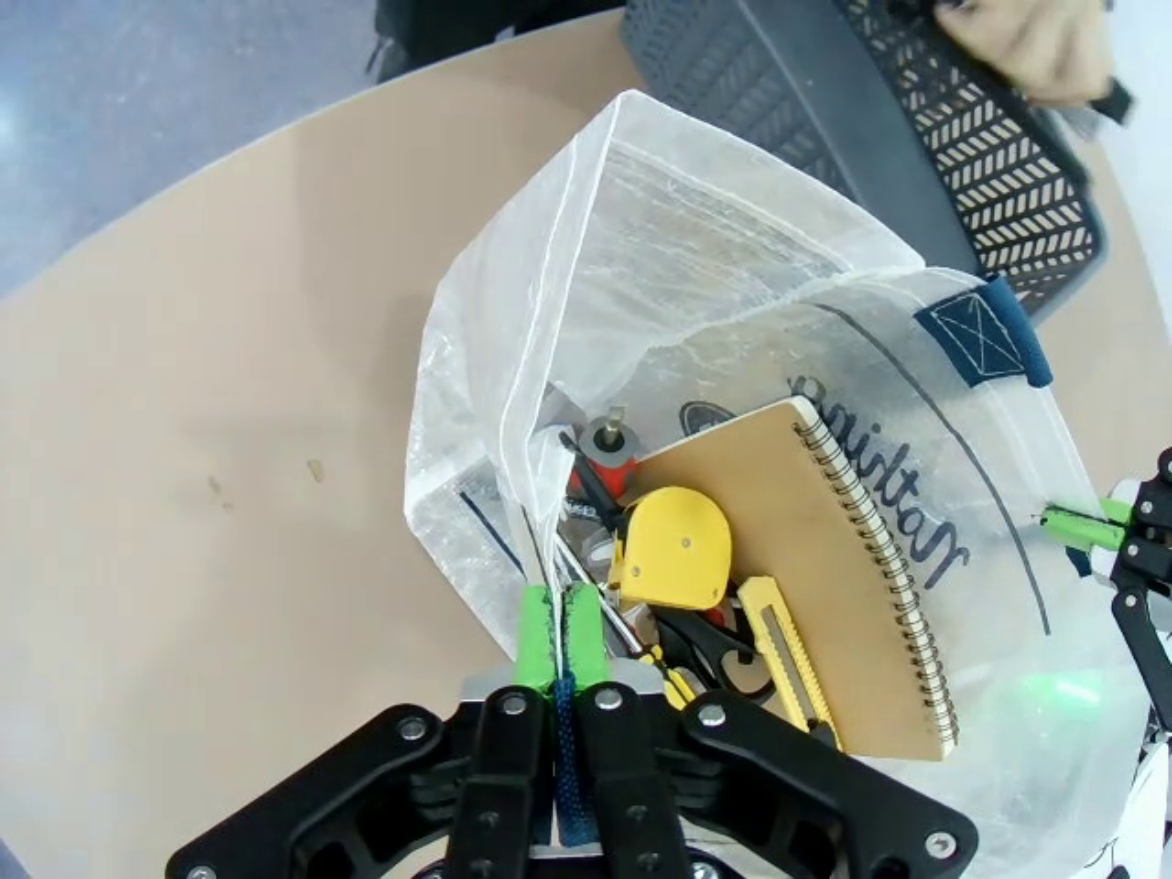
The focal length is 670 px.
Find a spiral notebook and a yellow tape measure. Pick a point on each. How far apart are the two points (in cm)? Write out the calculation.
Spiral notebook: pixel (824, 568), depth ~ 29.6 cm
Yellow tape measure: pixel (674, 550), depth ~ 31.5 cm
Offset across the image ~ 7.0 cm
Depth offset = 31.5 - 29.6 = 1.9 cm
Total distance = sqrt(offset across the image**2 + depth offset**2) = sqrt(7.0**2 + 1.9**2) = 7.3 cm
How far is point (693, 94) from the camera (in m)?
0.35
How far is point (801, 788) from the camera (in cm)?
8.2
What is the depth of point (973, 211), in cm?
42.3
